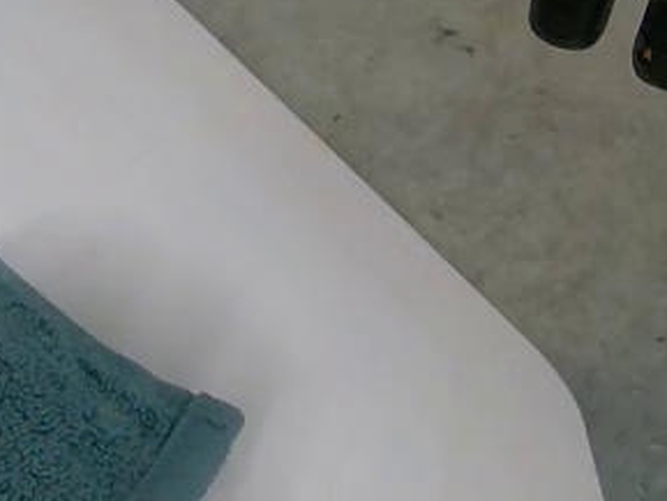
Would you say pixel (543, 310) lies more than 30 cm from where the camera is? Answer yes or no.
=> yes
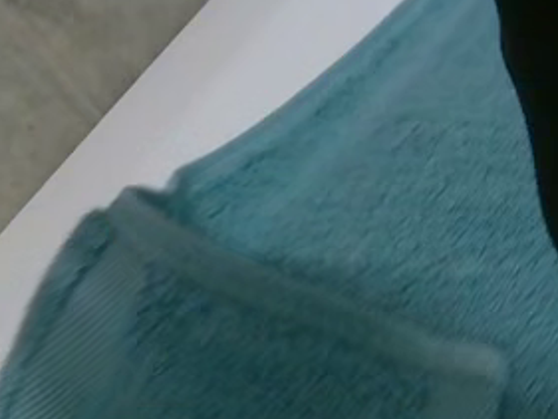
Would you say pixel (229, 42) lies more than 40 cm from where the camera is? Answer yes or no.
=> yes
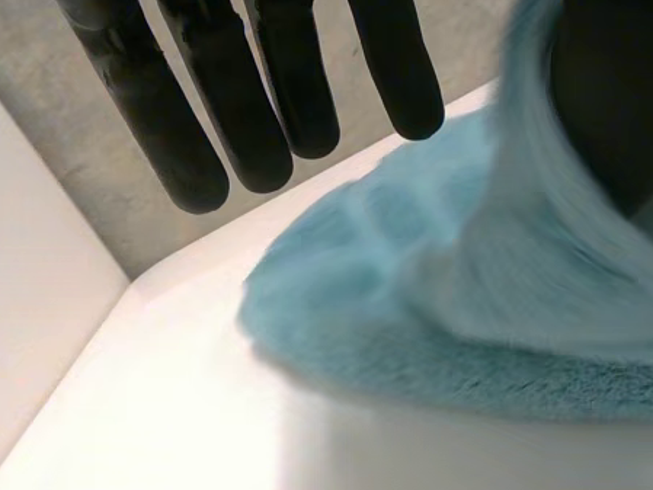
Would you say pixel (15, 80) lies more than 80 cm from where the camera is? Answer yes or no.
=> no
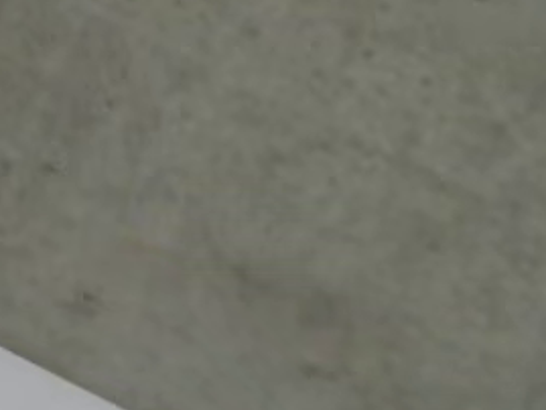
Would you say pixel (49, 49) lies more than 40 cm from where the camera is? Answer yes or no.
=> yes
